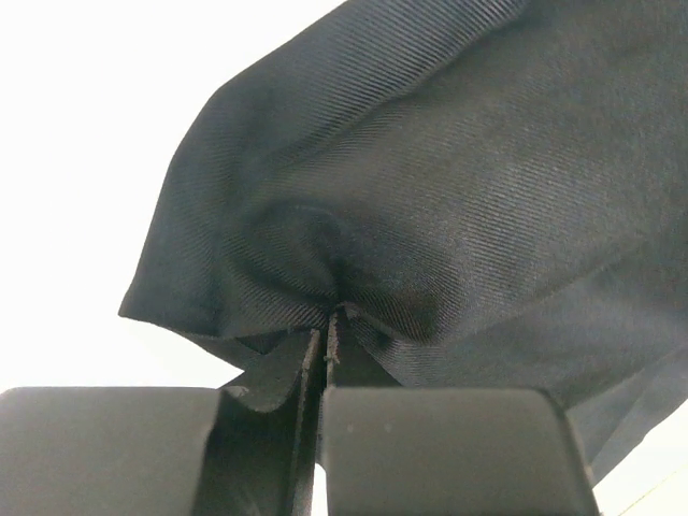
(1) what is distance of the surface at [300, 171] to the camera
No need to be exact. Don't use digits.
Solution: twelve centimetres
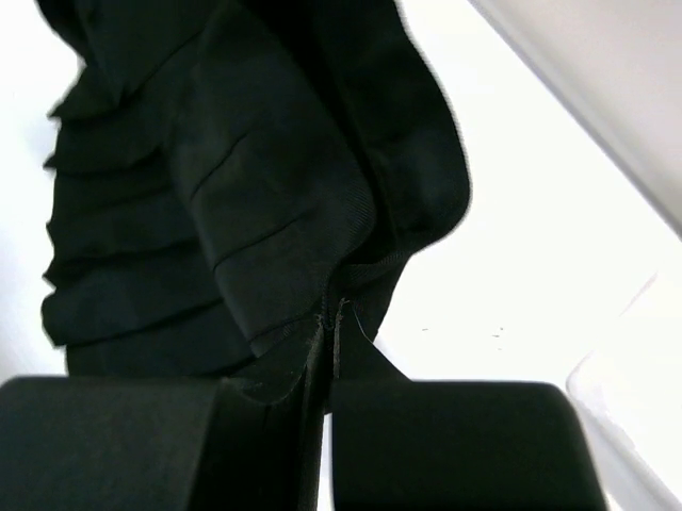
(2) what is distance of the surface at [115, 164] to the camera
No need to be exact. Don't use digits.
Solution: thirty-two centimetres
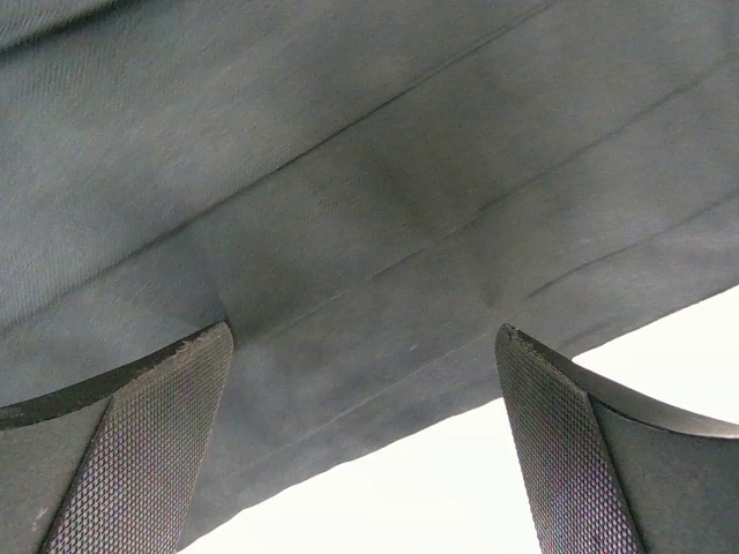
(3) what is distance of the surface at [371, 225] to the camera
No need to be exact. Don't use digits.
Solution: fifteen centimetres
